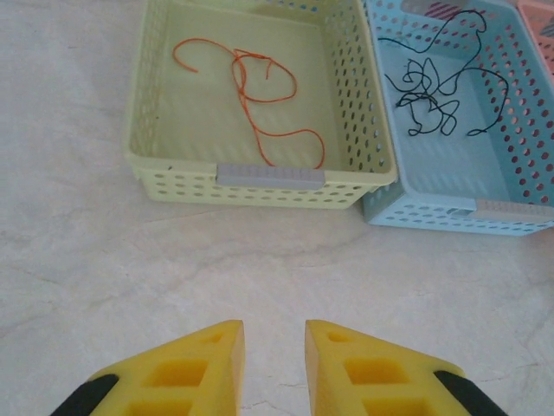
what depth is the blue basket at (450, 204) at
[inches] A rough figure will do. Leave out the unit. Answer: 10
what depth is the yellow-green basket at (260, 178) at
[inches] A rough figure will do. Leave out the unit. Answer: 9
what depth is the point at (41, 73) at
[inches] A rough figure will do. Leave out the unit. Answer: 13
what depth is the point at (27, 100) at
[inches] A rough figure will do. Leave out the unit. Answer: 12
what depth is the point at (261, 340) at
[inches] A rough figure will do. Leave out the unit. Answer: 11
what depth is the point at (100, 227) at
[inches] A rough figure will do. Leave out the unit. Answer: 11
